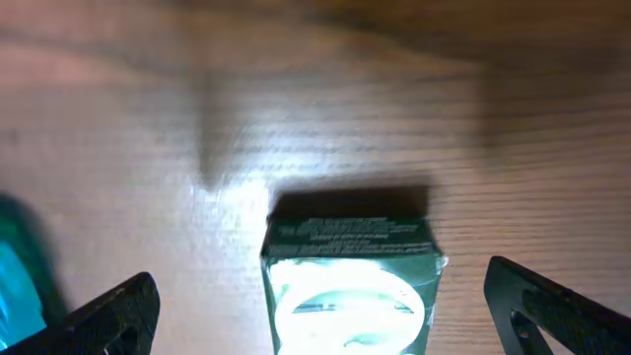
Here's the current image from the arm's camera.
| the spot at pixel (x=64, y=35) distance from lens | 9.6 cm |
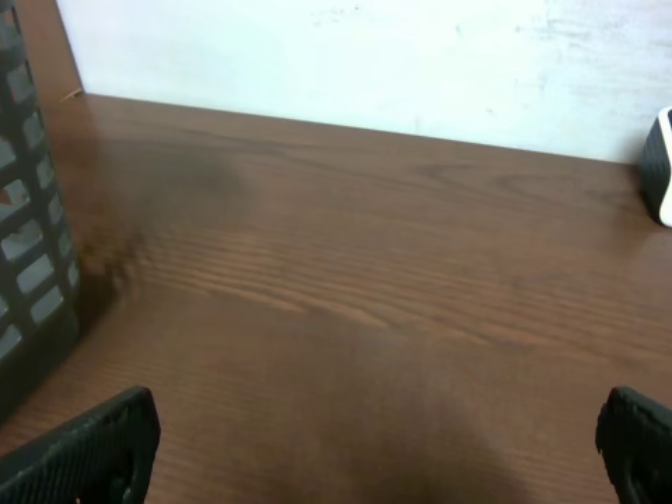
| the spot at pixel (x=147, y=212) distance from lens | 44.4 cm |
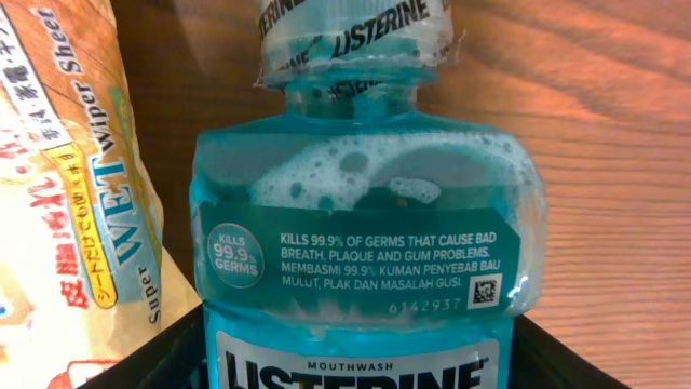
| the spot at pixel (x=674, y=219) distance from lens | 15.8 cm |
